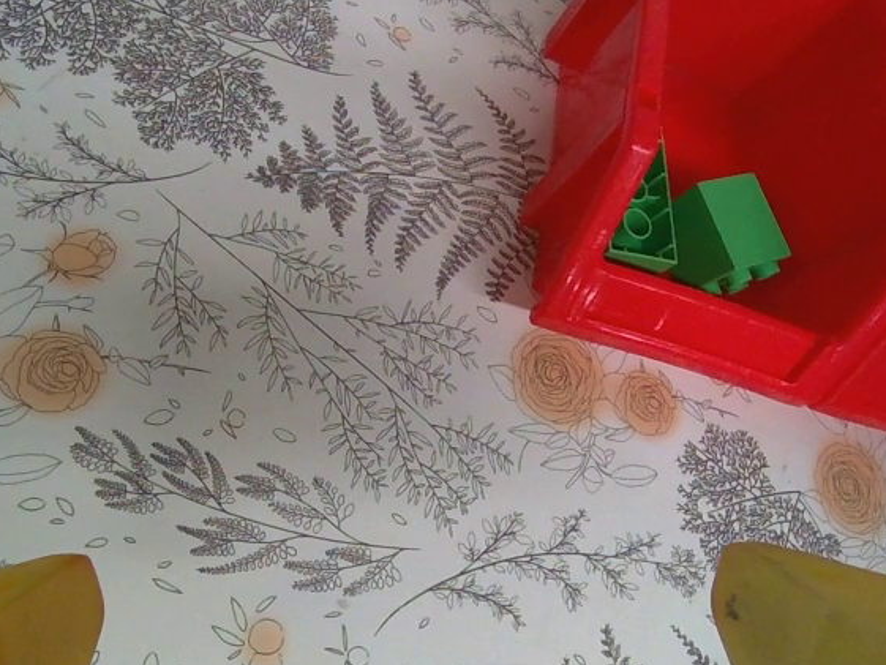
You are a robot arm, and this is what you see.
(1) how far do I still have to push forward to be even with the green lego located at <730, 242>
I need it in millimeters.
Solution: 167 mm
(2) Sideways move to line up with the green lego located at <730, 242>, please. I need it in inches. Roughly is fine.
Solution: right: 5 in
